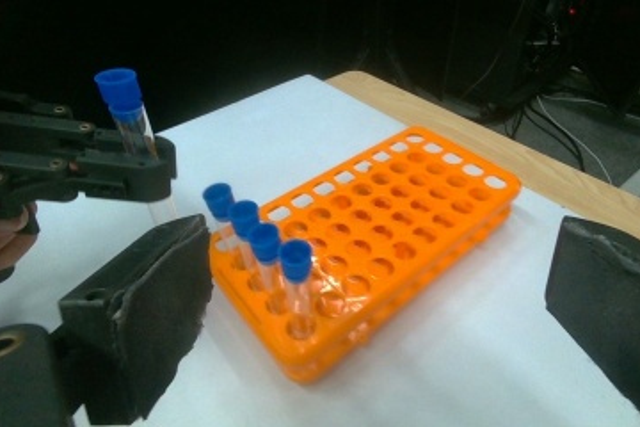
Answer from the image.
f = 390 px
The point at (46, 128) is sixteen centimetres above the table.
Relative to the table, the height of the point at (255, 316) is five centimetres.
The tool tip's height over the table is seventeen centimetres.
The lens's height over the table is twenty-six centimetres.
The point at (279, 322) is five centimetres above the table.
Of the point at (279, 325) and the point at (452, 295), the point at (279, 325) is higher.
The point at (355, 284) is five centimetres above the table.
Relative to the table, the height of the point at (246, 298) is five centimetres.
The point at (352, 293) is five centimetres above the table.
